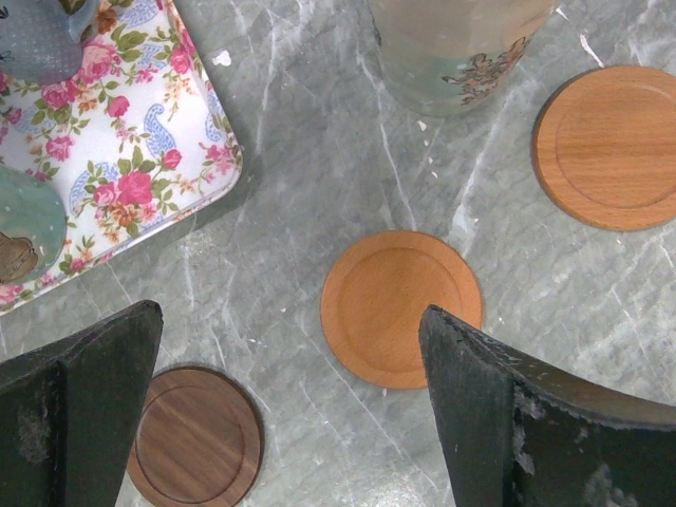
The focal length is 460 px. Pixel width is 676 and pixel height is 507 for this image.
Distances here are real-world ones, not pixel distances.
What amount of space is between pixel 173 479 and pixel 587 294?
0.262m

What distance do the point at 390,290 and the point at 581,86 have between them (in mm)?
154

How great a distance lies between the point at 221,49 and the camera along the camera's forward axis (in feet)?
0.961

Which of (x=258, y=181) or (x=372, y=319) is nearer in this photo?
(x=372, y=319)

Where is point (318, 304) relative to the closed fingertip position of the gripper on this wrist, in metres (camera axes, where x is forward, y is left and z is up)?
(0.124, -0.005, -0.012)

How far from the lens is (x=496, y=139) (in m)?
0.270

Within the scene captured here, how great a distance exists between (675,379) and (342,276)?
18.3 cm

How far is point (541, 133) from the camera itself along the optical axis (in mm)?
260

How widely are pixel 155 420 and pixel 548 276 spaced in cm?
24.5

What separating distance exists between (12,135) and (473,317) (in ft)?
1.070

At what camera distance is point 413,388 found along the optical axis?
25.6 centimetres

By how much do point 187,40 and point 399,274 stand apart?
0.638 ft

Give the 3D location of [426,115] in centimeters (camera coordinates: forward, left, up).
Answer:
(27.2, -5.1, 8.1)

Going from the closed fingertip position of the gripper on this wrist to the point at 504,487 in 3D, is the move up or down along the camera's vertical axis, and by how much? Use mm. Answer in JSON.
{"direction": "down", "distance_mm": 25}

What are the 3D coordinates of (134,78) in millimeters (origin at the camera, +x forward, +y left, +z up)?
(294, 135, 116)

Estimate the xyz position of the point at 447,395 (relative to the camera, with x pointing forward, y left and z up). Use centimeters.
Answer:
(12.1, -2.8, -3.7)

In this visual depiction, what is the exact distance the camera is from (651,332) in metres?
0.253

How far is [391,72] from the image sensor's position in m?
0.244

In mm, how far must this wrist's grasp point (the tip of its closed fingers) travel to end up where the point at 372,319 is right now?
121

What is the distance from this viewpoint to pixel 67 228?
291mm

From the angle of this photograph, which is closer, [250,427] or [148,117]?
[250,427]

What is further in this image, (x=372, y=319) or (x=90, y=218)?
(x=90, y=218)

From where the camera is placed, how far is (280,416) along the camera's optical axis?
0.883ft

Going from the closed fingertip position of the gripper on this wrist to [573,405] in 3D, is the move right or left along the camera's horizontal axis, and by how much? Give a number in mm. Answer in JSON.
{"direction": "right", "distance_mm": 52}

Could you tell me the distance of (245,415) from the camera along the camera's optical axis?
0.868ft
